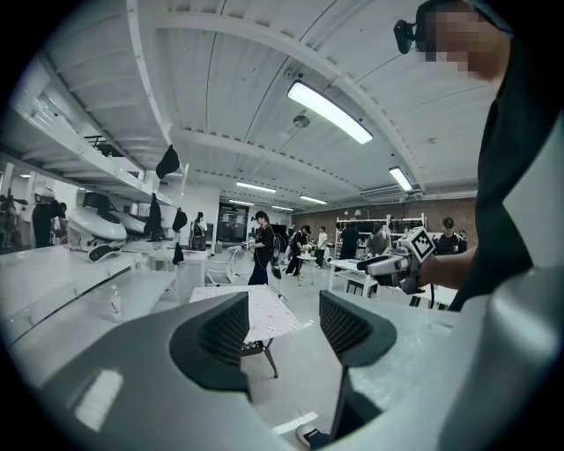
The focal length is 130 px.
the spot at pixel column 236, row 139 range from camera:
2.16 metres
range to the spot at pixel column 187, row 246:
4.19 metres
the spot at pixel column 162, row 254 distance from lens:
1.51 metres
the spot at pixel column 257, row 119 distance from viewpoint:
1.66 metres
